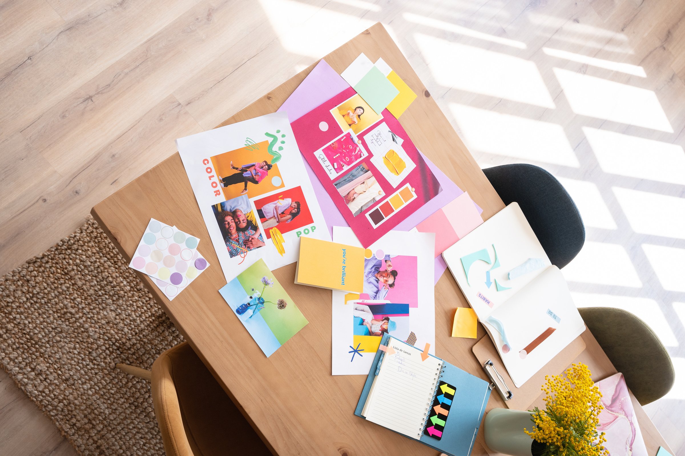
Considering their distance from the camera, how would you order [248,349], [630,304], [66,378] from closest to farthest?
[248,349]
[66,378]
[630,304]

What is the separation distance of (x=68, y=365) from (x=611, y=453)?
1732 millimetres

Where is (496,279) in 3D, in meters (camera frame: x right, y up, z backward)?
(0.42, -0.14, -1.15)

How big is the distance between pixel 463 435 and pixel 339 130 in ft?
2.67

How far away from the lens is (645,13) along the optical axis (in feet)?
7.69

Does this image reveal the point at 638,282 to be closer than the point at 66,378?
No

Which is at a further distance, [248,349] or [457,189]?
[457,189]

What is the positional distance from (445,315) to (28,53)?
187 cm

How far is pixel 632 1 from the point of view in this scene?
2.34 metres

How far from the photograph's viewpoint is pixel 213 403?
1.17 m

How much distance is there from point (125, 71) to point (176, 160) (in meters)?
1.06

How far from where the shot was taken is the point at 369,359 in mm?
1021

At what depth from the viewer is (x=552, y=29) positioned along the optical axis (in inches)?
87.7

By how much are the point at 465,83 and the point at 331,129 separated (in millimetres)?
1278

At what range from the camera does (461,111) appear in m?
2.09

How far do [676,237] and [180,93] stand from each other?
8.07ft

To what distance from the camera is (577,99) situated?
220 centimetres

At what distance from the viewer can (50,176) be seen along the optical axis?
65.0 inches

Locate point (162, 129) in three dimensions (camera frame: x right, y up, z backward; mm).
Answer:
(-743, 407, -1765)

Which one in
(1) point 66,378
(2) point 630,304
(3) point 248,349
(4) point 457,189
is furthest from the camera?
(2) point 630,304

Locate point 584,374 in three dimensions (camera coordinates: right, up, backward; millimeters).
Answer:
(506, -307, -893)

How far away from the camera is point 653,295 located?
2.06 meters
